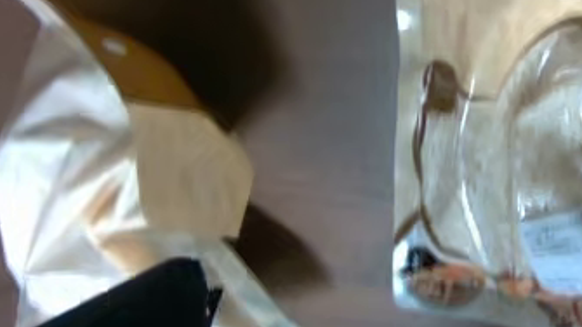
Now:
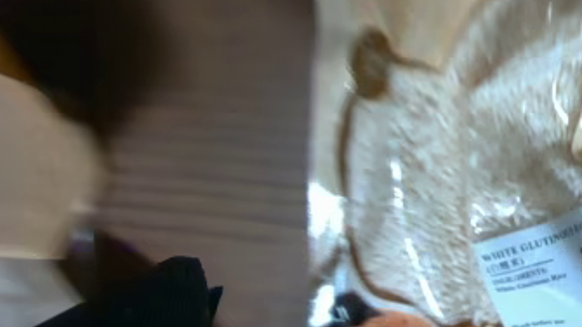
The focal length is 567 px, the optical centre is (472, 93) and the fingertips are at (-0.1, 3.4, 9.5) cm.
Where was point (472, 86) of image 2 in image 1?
[519, 107]
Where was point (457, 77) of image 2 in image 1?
[507, 100]
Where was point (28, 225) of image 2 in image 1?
[220, 215]
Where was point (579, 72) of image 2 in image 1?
out of view
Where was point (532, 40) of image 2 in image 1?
[566, 76]
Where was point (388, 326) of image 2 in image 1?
[450, 272]
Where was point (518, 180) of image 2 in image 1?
[551, 177]
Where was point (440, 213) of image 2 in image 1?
[492, 198]
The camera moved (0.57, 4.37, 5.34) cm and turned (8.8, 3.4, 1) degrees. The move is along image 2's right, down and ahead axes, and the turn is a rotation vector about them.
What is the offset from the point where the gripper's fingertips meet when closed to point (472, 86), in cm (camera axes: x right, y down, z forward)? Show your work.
Match in image 1: (519, 107)
Lens distortion: small
Without the rotation = (519, 107) rotated by (-8.8, -3.4, -1) degrees = (487, 194)
Shift in y = 194 - 86 = 108 px
Pixels from centre = 194 - 93 = 101 px
Depth = (focal length * move down - pixels from centre * move ahead) / shift = (567 * 4.37 - 101 * 5.34) / 108 = (2477.79 - 539.34) / 108 = 1938.45 / 108 = 17.9 cm
Right of the camera = (x - centre x) * depth / focal length = (472 - 472) * 17.9 / 567 = 0.0 cm
Down from the camera = (y - centre y) * depth / focal length = (86 - 93) * 17.9 / 567 = -0.2 cm
Offset = (right, down, depth) - fingertips = (0.0, -0.2, 17.9) - (-0.1, 3.4, 9.5) = (0.1, -3.6, 8.4) cm
If I closed now, would that point be between the fingertips? no
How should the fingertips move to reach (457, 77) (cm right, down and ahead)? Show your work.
Match in image 1: (507, 100)
Lens distortion: small
Without the rotation = (507, 100) rotated by (-8.8, -3.4, -1) degrees = (474, 188)
Shift in y = 188 - 77 = 111 px
Pixels from centre = 188 - 93 = 95 px
Depth = (focal length * move down - pixels from centre * move ahead) / shift = (567 * 4.37 - 95 * 5.34) / 111 = (2477.79 - 507.3) / 111 = 1970.49 / 111 = 17.8 cm
Right of the camera = (x - centre x) * depth / focal length = (457 - 472) * 17.8 / 567 = -0.5 cm
Down from the camera = (y - centre y) * depth / focal length = (77 - 93) * 17.8 / 567 = -0.5 cm
Offset = (right, down, depth) - fingertips = (-0.5, -0.5, 17.8) - (-0.1, 3.4, 9.5) = (-0.4, -3.9, 8.3) cm
If I closed now, would that point be between the fingertips? no
